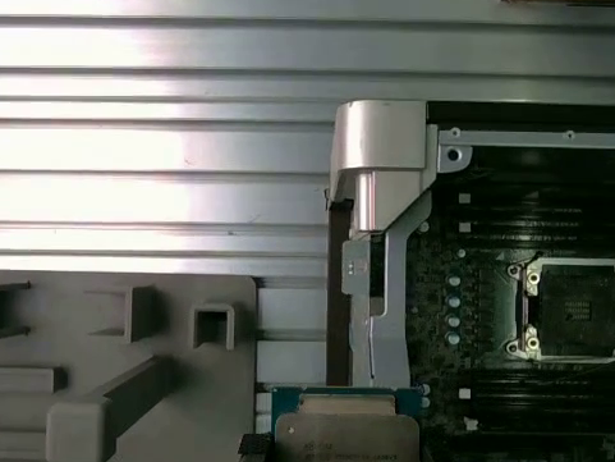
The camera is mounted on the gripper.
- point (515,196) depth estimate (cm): 36.5
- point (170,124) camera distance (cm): 39.6
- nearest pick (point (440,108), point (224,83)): point (440,108)
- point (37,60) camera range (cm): 40.1
